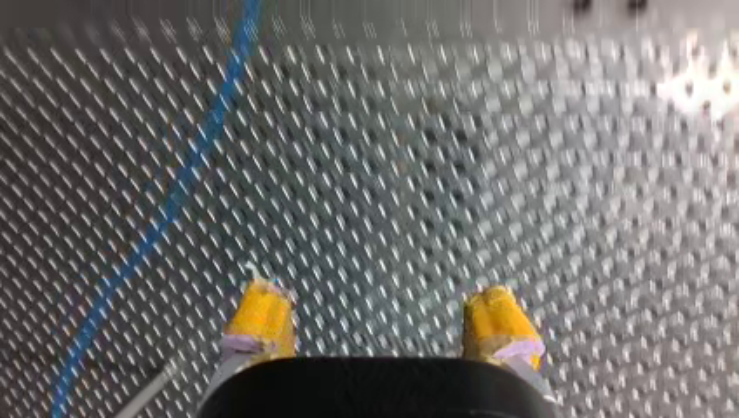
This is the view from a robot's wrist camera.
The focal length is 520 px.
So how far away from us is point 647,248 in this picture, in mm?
Around 341mm.
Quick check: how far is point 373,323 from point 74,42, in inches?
Around 11.7in.
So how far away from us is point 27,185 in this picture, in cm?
Around 42.0cm.
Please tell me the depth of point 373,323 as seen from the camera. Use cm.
Around 39.7cm.
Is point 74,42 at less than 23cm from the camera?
No.
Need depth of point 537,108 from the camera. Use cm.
Around 32.8cm.
